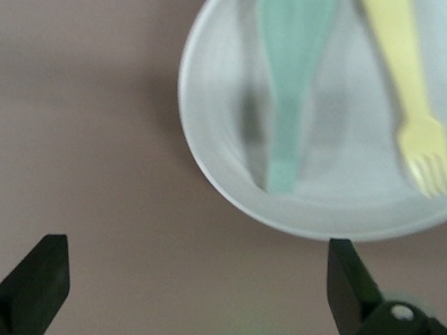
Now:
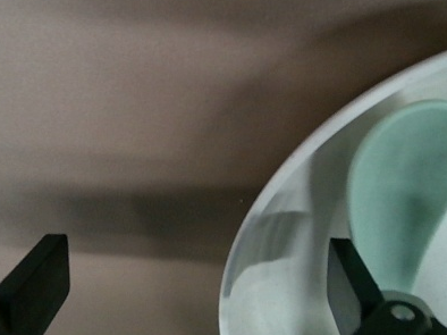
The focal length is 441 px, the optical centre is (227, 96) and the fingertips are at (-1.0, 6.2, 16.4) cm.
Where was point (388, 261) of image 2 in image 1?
[290, 73]
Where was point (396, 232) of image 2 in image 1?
[292, 52]
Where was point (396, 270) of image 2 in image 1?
[296, 80]
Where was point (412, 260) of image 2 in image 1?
[305, 73]
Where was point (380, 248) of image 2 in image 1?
[283, 63]
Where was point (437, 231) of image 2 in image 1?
[322, 54]
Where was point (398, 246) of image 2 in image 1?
[296, 62]
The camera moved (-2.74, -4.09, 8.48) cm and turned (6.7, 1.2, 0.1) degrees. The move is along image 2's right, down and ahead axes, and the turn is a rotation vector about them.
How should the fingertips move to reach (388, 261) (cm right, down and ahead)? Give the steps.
In image 1: (290, 73)
Lens distortion: small
Without the rotation = (290, 73) rotated by (-6.7, -1.2, -0.1) degrees = (281, 125)
Shift in y = 125 - 261 = -136 px
Pixels from centre = 125 - 96 = 29 px
Depth = (focal length × move down - pixels from centre × move ahead) / shift = (441 × (-4.09) - 29 × 8.48) / (-136) = (-1803.69 - 245.92) / (-136) = -2049.61 / (-136) = 15.1 cm
Right of the camera = (x - centre x) × depth / focal length = (388 - 227) × 15.1 / 441 = 5.5 cm
Down from the camera = (y - centre y) × depth / focal length = (261 - 96) × 15.1 / 441 = 5.6 cm
Offset = (right, down, depth) - fingertips = (5.5, 5.6, 15.1) - (-1.0, 6.2, 16.4) = (6.5, -0.6, -1.3) cm
Between the fingers? no
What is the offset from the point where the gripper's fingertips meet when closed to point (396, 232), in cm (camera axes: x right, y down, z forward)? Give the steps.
In image 1: (292, 52)
Lens distortion: small
Without the rotation = (292, 52) rotated by (-6.7, -1.2, -0.1) degrees = (282, 104)
Shift in y = 104 - 232 = -128 px
Pixels from centre = 104 - 96 = 8 px
Depth = (focal length × move down - pixels from centre × move ahead) / shift = (441 × (-4.09) - 8 × 8.48) / (-128) = (-1803.69 - 67.84) / (-128) = -1871.53 / (-128) = 14.6 cm
Right of the camera = (x - centre x) × depth / focal length = (396 - 227) × 14.6 / 441 = 5.6 cm
Down from the camera = (y - centre y) × depth / focal length = (232 - 96) × 14.6 / 441 = 4.5 cm
Offset = (right, down, depth) - fingertips = (5.6, 4.5, 14.6) - (-1.0, 6.2, 16.4) = (6.6, -1.7, -1.8) cm
Between the fingers? no
